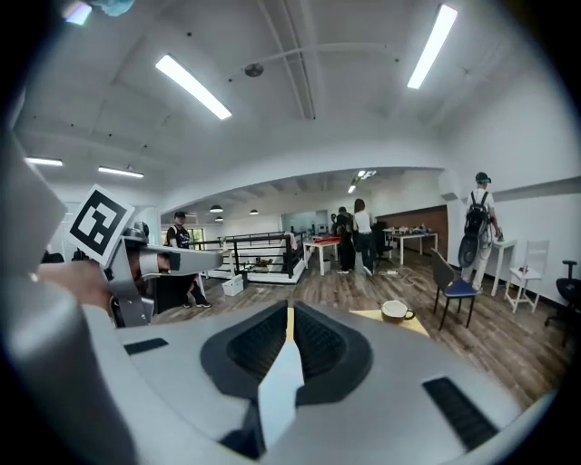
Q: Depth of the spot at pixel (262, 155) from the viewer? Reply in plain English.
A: The spot at pixel (262, 155) appears at a camera distance of 2.79 m.
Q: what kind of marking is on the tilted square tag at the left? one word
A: fiducial
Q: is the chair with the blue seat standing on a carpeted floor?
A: No, the floor under it has a wood-plank look, not carpet.
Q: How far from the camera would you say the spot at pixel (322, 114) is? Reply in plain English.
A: Seen from the camera, the spot at pixel (322, 114) lies at a depth of 2.41 m.
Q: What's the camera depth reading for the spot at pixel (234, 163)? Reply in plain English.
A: The distance between the lens and the spot at pixel (234, 163) is 2.97 m.
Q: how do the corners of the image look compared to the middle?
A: The corners are dark from vignetting, while the middle is bright.
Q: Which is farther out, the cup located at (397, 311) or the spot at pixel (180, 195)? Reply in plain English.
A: Out of the cup located at (397, 311) and the spot at pixel (180, 195), the one further from the camera is the spot at pixel (180, 195).
